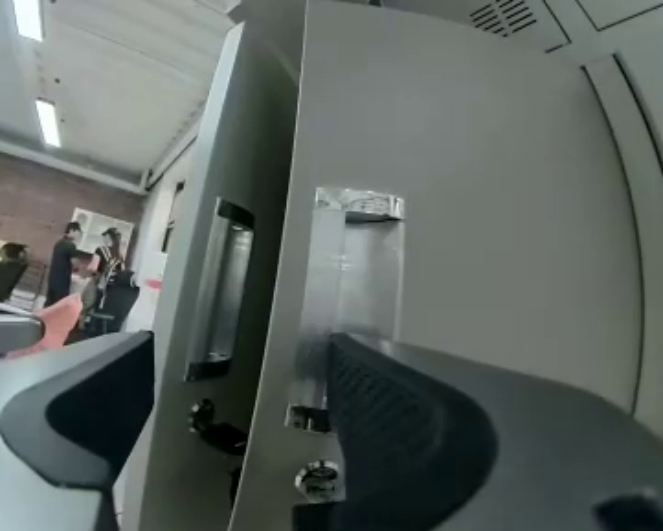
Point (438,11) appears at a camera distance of 0.287m.
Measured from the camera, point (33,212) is 2.622m away.
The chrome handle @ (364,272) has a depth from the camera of 0.118m.
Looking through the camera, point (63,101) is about 1.770m away.
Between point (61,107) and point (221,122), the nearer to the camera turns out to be point (221,122).
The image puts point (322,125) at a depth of 0.116m.
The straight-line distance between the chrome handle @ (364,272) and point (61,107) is 3.968m.
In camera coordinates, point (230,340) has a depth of 0.167m.
